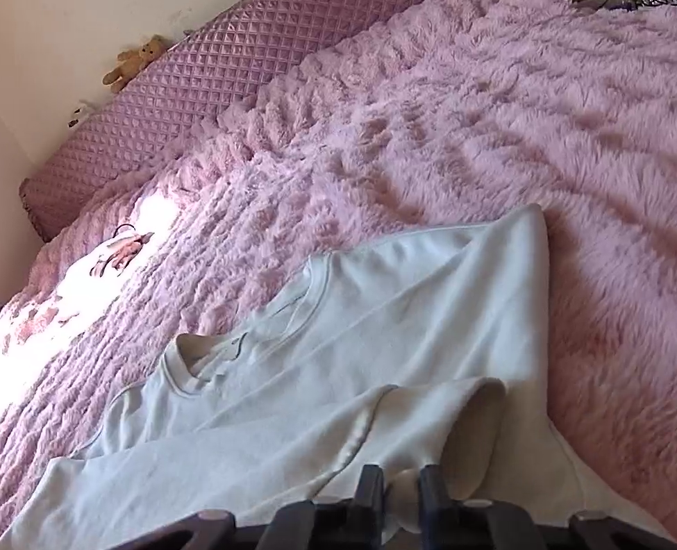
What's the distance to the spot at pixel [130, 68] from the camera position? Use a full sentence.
The spot at pixel [130, 68] sits 2.01 m from the camera.
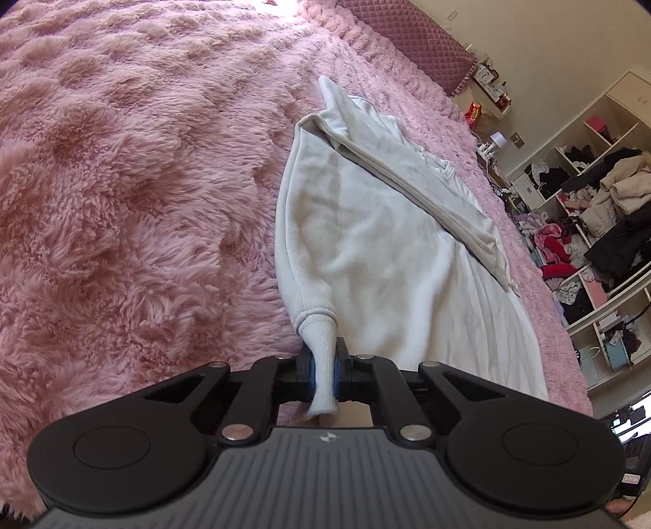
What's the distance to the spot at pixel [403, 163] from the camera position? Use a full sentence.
The spot at pixel [403, 163] sits 0.45 m from the camera.
